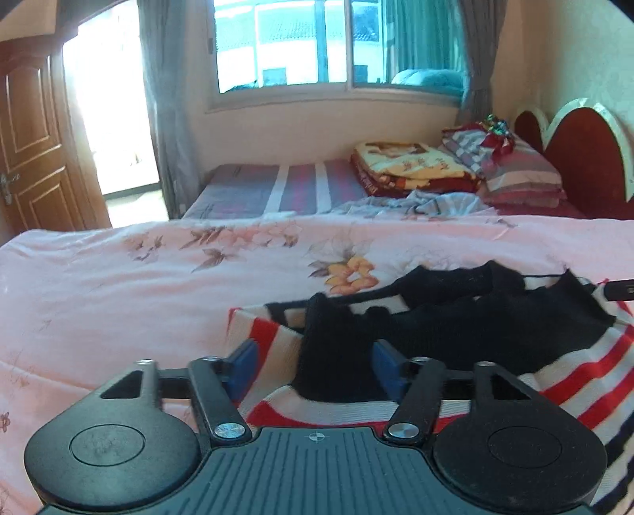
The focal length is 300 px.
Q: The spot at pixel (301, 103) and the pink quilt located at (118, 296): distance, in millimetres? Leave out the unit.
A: 1595
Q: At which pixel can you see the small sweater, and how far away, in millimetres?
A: (455, 336), 225 millimetres
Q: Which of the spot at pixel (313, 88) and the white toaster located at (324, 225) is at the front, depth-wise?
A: not in frame
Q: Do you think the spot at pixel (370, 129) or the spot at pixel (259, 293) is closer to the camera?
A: spot at pixel (259, 293)
